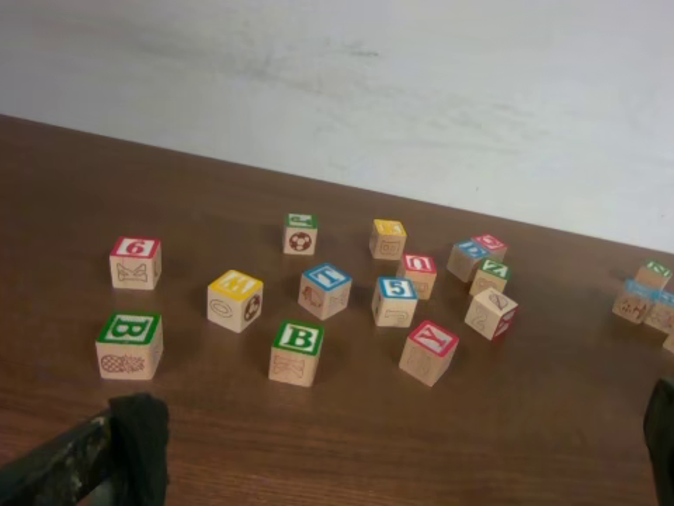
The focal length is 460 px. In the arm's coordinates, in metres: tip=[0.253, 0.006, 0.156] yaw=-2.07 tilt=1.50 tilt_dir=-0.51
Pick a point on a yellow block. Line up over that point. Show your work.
Yellow block: at (238, 286)
Where the gripper would land: below the picture
Offset right in the picture ≈ -0.088 m
Offset up in the picture ≈ 0.218 m
Picture right, in the arm's axes = (cos(yaw), sin(yaw)) = (cos(-2.07), sin(-2.07)) = (-0.479, -0.878)
Picture up, in the arm's axes = (-sin(yaw), cos(yaw)) = (0.878, -0.479)
Move = offset right * picture right + offset up * picture up = -0.088 * (-0.479, -0.878) + 0.218 * (0.878, -0.479) = (0.234, -0.027) m
New position = tip + move = (0.253, 0.006) + (0.234, -0.027) = (0.487, -0.021) m
Distance to move = sqrt(0.234^2 + (-0.027)^2) = 0.236 m
Lined up before the move (within 0.02 m)? 0.236 >= 0.02, so no
